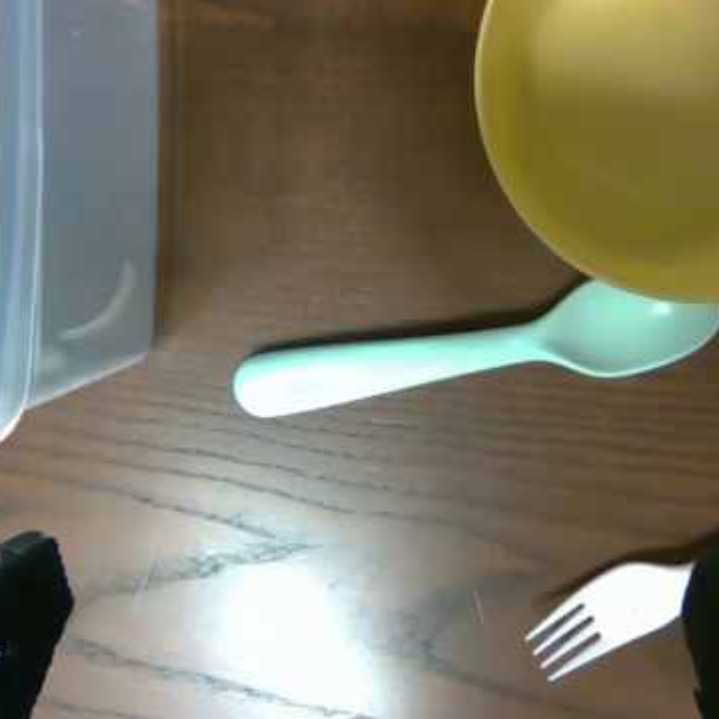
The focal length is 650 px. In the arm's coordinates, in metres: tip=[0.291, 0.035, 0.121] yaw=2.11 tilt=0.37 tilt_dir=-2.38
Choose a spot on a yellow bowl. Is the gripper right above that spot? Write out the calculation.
Yellow bowl: at (716, 130)
Where the gripper would land: (399, 431)
Gap right in the picture ~ 0.100 m
Gap up in the picture ~ 0.101 m
Picture right, in the arm's axes = (cos(yaw), sin(yaw)) = (cos(2.11), sin(2.11)) = (-0.513, 0.858)
Picture up, in the arm's axes = (-sin(yaw), cos(yaw)) = (-0.858, -0.513)
Move = gap right * picture right + gap up * picture up = 0.100 * (-0.513, 0.858) + 0.101 * (-0.858, -0.513) = (-0.138, 0.034) m
Goal = tip + move = (0.291, 0.035) + (-0.138, 0.034) = (0.153, 0.069) m
Length of the move = sqrt((-0.138)**2 + 0.034**2) = 0.142 m
Lined up (within 0.02 m)? 0.142 >= 0.02, so no
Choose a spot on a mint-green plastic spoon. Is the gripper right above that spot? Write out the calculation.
Mint-green plastic spoon: at (614, 332)
Where the gripper would land: (399, 431)
Gap right in the picture ~ 0.069 m
Gap up in the picture ~ 0.036 m
Picture right, in the arm's axes = (cos(yaw), sin(yaw)) = (cos(2.11), sin(2.11)) = (-0.513, 0.858)
Picture up, in the arm's axes = (-sin(yaw), cos(yaw)) = (-0.858, -0.513)
Move = gap right * picture right + gap up * picture up = 0.069 * (-0.513, 0.858) + 0.036 * (-0.858, -0.513) = (-0.066, 0.041) m
Goal = tip + move = (0.291, 0.035) + (-0.066, 0.041) = (0.225, 0.076) m
Length of the move = sqrt((-0.066)**2 + 0.041**2) = 0.078 m
Lined up (within 0.02 m)? 0.078 >= 0.02, so no
